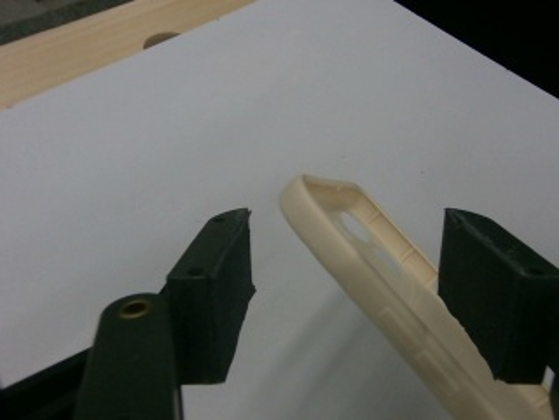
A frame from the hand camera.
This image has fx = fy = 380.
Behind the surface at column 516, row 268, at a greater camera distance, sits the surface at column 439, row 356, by 0.023 meters.
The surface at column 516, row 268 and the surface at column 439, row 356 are 0.034 meters apart.
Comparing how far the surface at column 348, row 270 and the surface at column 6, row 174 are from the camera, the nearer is the surface at column 348, row 270.
